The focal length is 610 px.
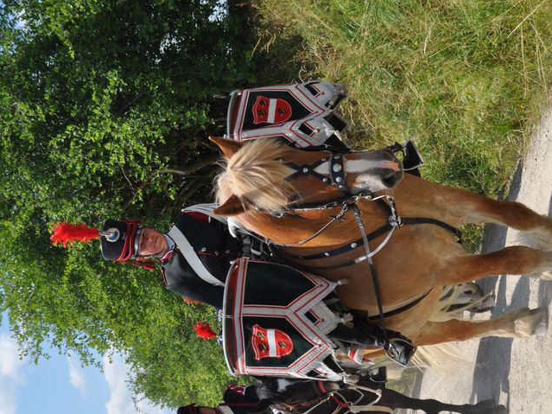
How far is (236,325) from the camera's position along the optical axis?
13.2 feet

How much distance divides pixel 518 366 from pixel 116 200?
5.74 metres

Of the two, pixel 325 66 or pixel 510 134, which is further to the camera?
pixel 325 66

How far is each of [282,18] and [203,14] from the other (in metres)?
1.34

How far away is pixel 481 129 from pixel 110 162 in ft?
15.3

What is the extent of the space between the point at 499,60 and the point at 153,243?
3.81 m

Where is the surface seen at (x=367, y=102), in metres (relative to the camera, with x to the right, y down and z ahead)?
(1.18, -1.35, 7.99)

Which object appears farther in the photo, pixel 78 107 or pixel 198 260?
pixel 78 107

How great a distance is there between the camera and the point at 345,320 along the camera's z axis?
4.11m

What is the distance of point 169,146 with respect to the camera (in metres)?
9.00

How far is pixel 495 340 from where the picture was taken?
643 cm

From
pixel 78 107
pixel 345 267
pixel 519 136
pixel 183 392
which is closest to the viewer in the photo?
pixel 345 267

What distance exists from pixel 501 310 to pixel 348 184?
3633 millimetres

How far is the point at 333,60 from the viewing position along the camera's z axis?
828 centimetres

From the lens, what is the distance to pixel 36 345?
387 inches

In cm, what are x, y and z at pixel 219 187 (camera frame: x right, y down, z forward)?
(-34, -11, 369)

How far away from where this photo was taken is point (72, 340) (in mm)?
10267

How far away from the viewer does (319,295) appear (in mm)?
3967

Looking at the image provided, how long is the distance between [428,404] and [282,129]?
137 inches

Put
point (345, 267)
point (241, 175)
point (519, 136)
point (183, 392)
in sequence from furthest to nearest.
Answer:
1. point (183, 392)
2. point (519, 136)
3. point (345, 267)
4. point (241, 175)

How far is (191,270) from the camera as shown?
469 centimetres

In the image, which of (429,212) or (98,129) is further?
(98,129)

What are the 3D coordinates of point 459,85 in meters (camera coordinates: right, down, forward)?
(1.91, -1.26, 6.46)
